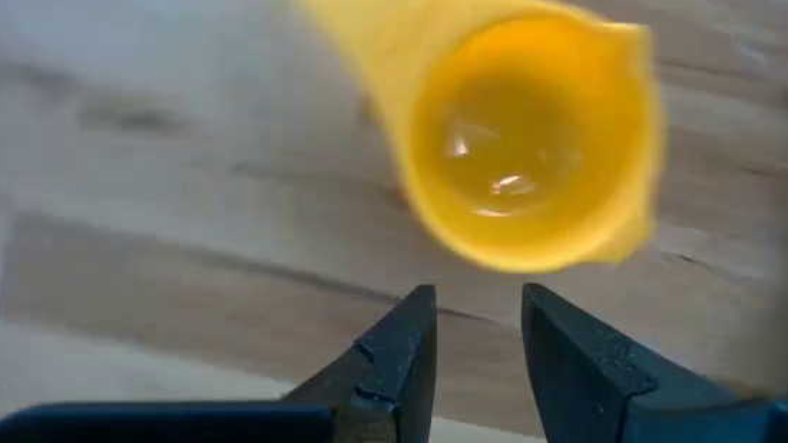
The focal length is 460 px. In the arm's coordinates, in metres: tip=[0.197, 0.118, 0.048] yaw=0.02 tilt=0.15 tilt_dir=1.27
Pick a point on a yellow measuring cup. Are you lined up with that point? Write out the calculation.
Yellow measuring cup: at (506, 79)
Spot straight below the gripper: (474, 273)
Error right in the image ~ 0.012 m
Error up in the image ~ 0.055 m
Image right, in the arm's axes = (cos(yaw), sin(yaw)) = (cos(0.02), sin(0.02)) = (1.000, 0.020)
Image up, in the arm's axes = (-sin(yaw), cos(yaw)) = (-0.020, 1.000)
Move = error right * image right + error up * image up = 0.012 * (1.000, 0.020) + 0.055 * (-0.020, 1.000) = (0.011, 0.055) m
Target = tip + move = (0.197, 0.118) + (0.011, 0.055) = (0.208, 0.173) m
Length of the move = sqrt(0.011**2 + 0.055**2) = 0.056 m
Lined up (within 0.02 m)? 0.056 >= 0.02, so no
